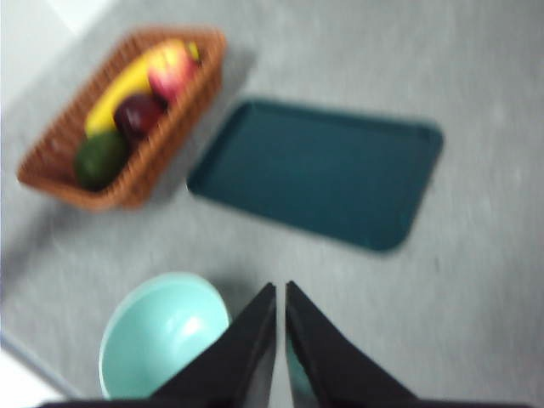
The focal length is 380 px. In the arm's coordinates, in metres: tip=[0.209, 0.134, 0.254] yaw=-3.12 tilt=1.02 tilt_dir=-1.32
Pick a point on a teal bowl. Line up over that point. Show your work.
Teal bowl: pixel (163, 334)
Going straight down, the gripper lands at: (378, 401)
Offset right in the image ≈ -0.196 m
Offset up in the image ≈ 0.062 m
Image right, in the arm's axes = (cos(yaw), sin(yaw)) = (cos(-3.12), sin(-3.12)) = (-1.000, -0.022)
Image up, in the arm's axes = (-sin(yaw), cos(yaw)) = (0.022, -1.000)
Move = offset right × image right + offset up × image up = -0.196 × (-1.000, -0.022) + 0.062 × (0.022, -1.000) = (0.197, -0.058) m
Target = tip + move = (0.209, 0.134) + (0.197, -0.058) = (0.406, 0.076) m
Length of the move = √(0.197² + (-0.058)²) = 0.205 m
Lined up before the move (within 0.02 m)? 0.205 ≥ 0.02, so no
